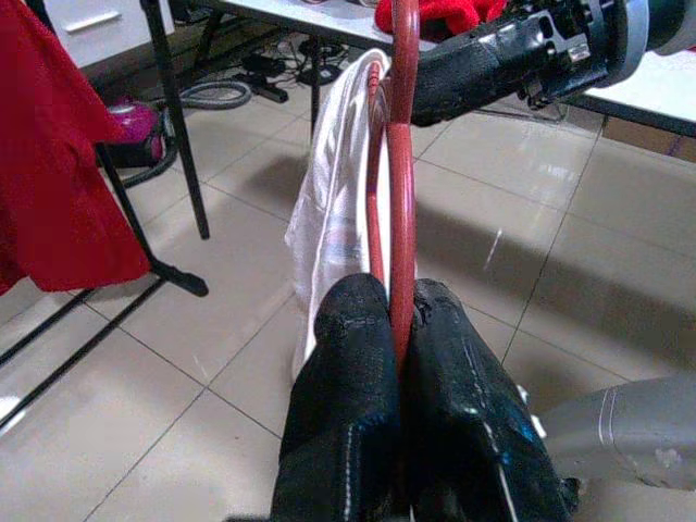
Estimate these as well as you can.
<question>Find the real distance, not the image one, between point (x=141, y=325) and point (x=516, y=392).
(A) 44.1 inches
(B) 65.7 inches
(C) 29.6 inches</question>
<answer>(A) 44.1 inches</answer>
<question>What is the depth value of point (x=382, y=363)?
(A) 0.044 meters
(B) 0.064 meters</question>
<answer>(B) 0.064 meters</answer>
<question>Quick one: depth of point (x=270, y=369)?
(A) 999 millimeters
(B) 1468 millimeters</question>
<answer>(A) 999 millimeters</answer>
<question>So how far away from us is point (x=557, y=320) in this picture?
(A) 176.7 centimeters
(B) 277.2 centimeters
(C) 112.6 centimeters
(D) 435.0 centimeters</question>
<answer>(C) 112.6 centimeters</answer>
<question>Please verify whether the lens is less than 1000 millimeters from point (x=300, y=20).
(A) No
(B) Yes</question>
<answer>(B) Yes</answer>
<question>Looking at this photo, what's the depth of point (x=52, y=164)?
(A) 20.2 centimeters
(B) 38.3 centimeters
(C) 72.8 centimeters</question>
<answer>(C) 72.8 centimeters</answer>
